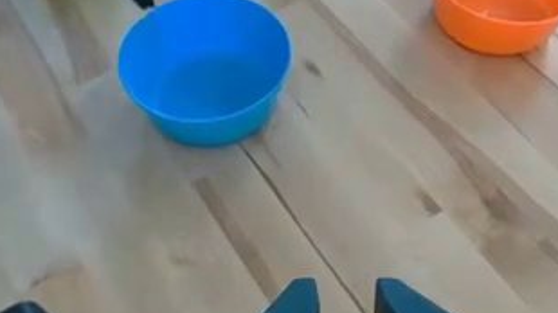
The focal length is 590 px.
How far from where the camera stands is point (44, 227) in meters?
0.396

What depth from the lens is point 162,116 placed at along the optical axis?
38.6 centimetres

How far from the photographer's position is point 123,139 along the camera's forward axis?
43.5cm

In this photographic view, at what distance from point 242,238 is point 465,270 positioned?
5.74 inches

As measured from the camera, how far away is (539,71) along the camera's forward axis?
17.91 inches

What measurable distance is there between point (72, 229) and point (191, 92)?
0.134 metres

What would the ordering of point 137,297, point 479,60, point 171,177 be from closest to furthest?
point 137,297
point 171,177
point 479,60

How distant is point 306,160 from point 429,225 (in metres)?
0.097

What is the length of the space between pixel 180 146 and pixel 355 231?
0.141 metres

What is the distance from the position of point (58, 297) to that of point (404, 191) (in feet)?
0.775

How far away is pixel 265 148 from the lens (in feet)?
1.396

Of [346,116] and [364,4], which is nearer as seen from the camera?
[346,116]

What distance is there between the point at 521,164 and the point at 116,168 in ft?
0.941

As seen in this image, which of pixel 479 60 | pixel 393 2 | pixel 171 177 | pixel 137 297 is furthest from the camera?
pixel 393 2

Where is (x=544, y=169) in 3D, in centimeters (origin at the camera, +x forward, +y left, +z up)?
(40.3, -18.7, -1.0)

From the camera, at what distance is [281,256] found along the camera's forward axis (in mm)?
376

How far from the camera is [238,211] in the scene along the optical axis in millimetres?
396

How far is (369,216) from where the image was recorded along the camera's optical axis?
0.389 meters

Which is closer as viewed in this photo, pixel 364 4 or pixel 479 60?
pixel 479 60

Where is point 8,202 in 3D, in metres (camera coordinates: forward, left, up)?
(0.409, 0.186, -0.032)

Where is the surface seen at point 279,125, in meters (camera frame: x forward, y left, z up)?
(0.437, -0.001, 0.022)

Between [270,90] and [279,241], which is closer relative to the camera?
[279,241]

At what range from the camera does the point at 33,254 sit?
0.385m
